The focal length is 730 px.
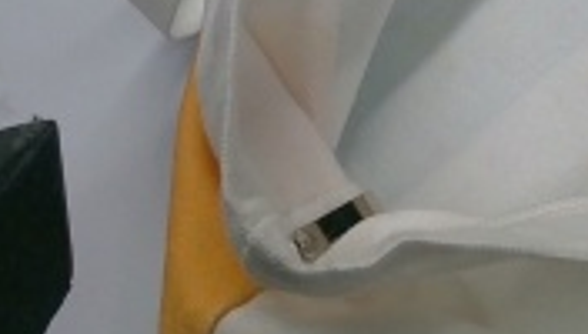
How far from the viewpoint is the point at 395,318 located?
15.3 cm

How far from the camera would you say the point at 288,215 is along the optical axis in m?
0.169

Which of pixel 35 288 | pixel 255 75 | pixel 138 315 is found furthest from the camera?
pixel 138 315

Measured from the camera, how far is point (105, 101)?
0.274 meters

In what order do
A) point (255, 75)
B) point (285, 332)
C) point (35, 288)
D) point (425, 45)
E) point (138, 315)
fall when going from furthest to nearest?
point (425, 45) → point (138, 315) → point (255, 75) → point (285, 332) → point (35, 288)

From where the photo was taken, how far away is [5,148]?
8.6 cm

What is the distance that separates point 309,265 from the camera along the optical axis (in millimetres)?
128

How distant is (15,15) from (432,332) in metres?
0.238

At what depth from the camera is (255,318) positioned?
154 millimetres

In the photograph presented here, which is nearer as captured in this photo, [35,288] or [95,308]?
[35,288]

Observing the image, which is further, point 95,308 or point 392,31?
point 392,31

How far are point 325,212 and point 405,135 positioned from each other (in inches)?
2.91

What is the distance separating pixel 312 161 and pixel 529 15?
4.54 inches

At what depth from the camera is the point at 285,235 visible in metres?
0.132

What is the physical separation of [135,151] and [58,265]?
6.65 inches

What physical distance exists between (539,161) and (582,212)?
0.304ft

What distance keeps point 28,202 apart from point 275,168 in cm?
9.5

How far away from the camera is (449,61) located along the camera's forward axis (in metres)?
0.247

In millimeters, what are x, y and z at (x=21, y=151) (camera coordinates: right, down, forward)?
(-32, -2, 86)

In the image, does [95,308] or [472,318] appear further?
[95,308]

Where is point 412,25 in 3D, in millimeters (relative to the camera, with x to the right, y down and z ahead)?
(43, -51, 258)

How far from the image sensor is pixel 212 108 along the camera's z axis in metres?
0.166

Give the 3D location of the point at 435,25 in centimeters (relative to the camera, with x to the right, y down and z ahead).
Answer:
(5.1, -5.1, 25.5)
